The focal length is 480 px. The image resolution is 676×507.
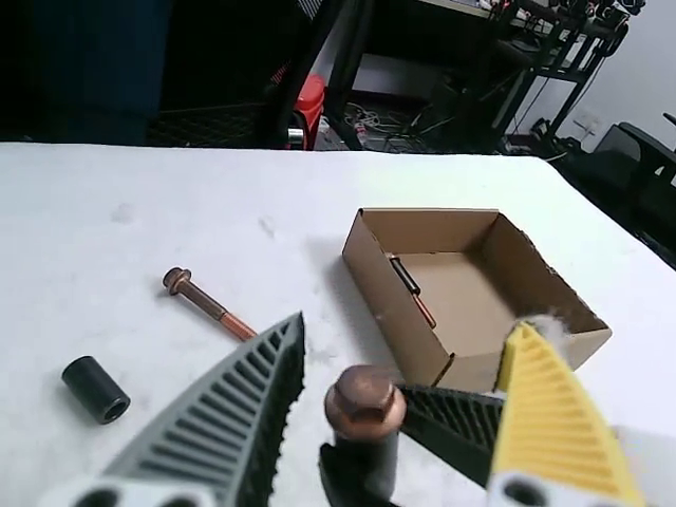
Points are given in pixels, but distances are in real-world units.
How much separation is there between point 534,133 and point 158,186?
2912mm

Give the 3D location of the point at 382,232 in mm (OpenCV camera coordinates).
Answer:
(36, -18, 394)

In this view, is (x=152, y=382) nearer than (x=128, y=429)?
No

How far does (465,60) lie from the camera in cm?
246.0

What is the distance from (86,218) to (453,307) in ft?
0.96

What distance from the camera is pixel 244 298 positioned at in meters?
0.33

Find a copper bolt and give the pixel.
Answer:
(363, 397)

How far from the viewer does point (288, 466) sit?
0.835 ft

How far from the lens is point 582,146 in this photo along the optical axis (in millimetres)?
2559

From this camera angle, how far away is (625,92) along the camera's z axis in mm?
2299

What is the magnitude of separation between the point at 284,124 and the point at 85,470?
624mm

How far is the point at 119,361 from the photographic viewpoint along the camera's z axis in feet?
0.89

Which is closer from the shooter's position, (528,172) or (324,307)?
(324,307)

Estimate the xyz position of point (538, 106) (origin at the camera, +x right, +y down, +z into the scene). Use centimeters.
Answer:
(115.2, -86.1, 277.9)

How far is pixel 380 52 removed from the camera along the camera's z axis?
227.9cm

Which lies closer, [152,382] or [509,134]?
[152,382]

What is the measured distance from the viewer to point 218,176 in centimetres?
43.9

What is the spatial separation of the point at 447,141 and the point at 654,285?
2061 millimetres
